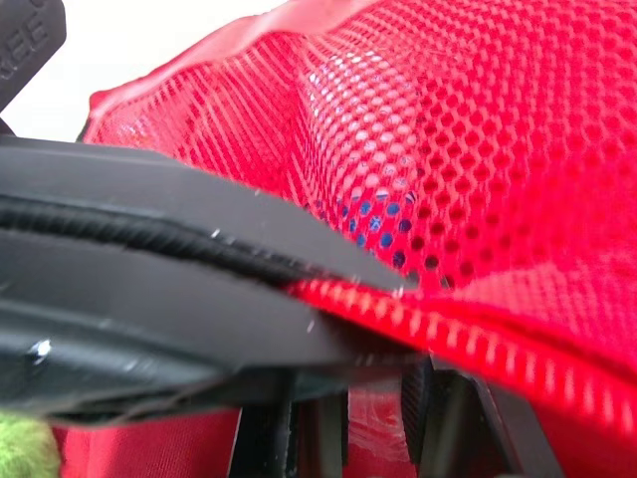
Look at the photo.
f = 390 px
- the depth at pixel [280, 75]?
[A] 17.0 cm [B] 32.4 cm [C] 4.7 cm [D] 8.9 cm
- A
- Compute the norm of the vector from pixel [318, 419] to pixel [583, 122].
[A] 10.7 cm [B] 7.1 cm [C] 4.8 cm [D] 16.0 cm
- A
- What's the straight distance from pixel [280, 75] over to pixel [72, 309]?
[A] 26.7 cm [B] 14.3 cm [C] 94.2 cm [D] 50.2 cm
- B
